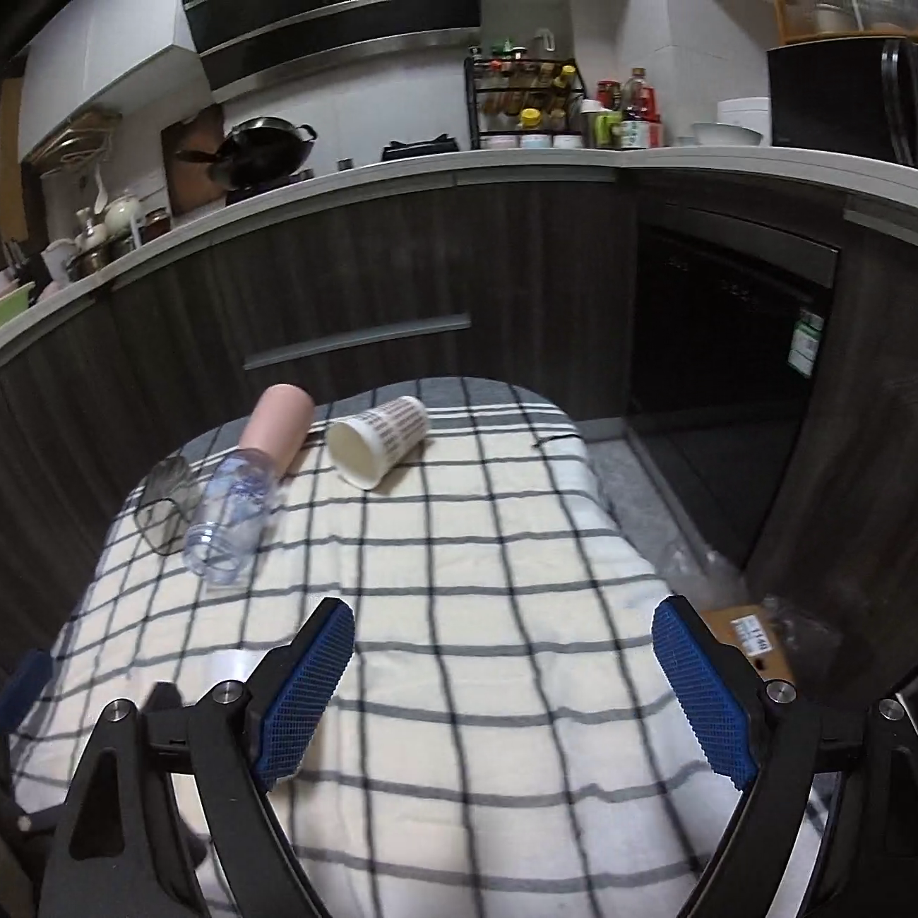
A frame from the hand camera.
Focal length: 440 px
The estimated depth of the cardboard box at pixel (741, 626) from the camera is 49.3 centimeters.
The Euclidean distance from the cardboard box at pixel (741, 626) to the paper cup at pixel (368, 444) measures 50.3 centimeters.
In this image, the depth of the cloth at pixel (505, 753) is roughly 21.0 centimeters.
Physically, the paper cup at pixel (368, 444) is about 10.2 centimeters in length.
